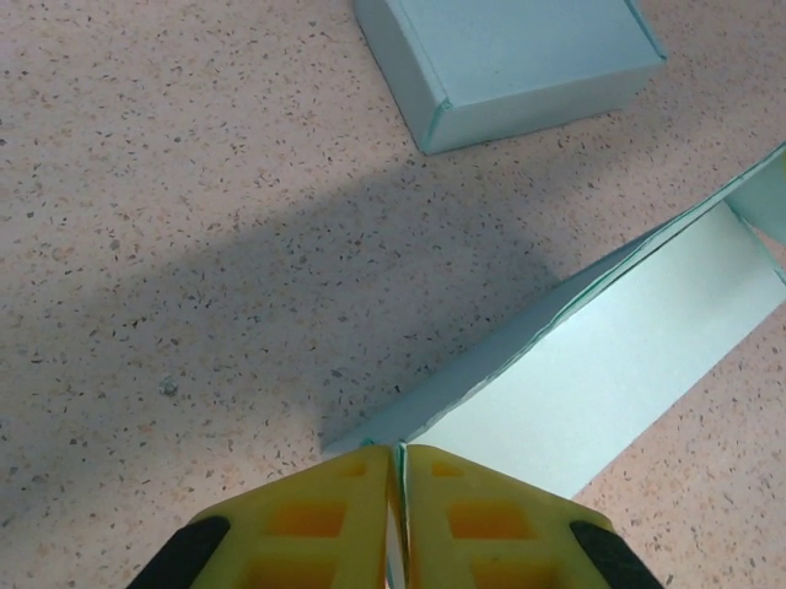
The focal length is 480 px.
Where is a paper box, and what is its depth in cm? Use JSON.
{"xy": [475, 70], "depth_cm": 24.2}
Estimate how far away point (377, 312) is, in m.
0.235
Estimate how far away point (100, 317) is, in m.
0.208
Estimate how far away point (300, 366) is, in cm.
21.9
